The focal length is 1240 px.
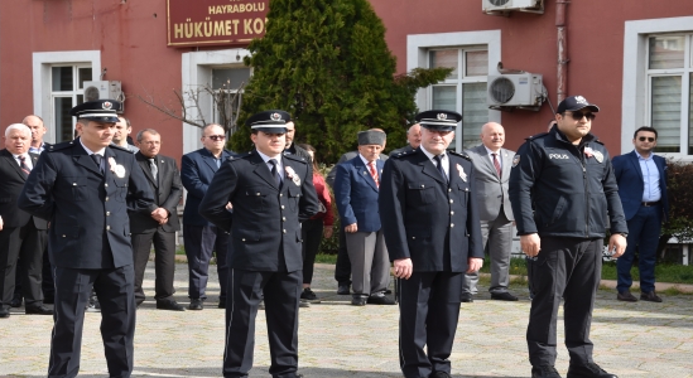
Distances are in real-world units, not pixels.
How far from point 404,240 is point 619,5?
1002 cm

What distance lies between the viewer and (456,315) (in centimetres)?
808

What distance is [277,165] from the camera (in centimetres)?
803

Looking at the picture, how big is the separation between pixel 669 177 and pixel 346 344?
7034 mm

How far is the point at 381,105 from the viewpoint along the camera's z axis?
16.7 meters

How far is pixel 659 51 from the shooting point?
17.1 metres

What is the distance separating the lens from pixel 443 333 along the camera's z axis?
7999 millimetres

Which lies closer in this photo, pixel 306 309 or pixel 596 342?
pixel 596 342

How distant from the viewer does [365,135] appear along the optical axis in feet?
40.9

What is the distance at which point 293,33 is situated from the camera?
55.0 ft

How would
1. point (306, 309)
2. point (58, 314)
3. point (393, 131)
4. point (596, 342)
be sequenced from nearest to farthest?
point (58, 314) → point (596, 342) → point (306, 309) → point (393, 131)

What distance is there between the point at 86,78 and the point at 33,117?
991cm

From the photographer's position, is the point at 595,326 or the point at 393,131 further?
the point at 393,131

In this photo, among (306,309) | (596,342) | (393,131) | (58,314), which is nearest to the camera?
(58,314)

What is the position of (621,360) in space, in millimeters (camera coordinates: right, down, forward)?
(1988, 1245, 9015)

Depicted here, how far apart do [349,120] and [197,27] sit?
16.3 ft

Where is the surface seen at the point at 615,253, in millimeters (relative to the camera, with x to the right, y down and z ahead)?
(1777, 430, 8242)

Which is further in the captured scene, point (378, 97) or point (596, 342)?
point (378, 97)

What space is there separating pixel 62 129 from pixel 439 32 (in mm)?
7677

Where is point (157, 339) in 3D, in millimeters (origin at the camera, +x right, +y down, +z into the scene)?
(-1539, 1226, 10116)

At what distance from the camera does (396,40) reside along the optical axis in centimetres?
1877

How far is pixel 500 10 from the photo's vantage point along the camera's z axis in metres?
17.5

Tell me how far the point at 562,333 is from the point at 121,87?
12.5 m
